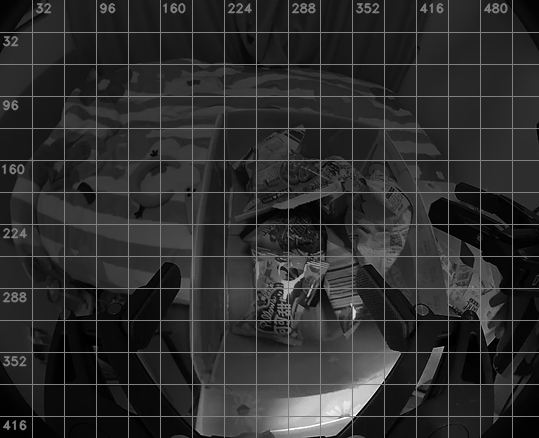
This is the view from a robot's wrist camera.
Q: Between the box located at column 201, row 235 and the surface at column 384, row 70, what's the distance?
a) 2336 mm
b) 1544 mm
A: b
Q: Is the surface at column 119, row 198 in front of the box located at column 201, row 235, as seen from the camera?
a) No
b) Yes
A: a
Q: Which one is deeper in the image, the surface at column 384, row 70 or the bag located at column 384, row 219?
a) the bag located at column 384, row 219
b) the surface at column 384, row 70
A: b
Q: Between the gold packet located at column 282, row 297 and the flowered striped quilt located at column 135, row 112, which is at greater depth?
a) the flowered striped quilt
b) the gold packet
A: a
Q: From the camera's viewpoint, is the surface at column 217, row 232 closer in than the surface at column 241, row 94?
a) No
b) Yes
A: b
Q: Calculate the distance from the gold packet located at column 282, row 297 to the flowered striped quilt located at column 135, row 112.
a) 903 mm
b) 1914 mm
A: a
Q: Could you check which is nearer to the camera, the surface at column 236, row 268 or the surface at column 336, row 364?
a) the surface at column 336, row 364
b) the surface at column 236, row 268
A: a
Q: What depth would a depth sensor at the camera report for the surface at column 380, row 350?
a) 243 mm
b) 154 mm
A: b
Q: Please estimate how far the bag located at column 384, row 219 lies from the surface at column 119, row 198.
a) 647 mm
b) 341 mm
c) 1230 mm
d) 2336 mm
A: a
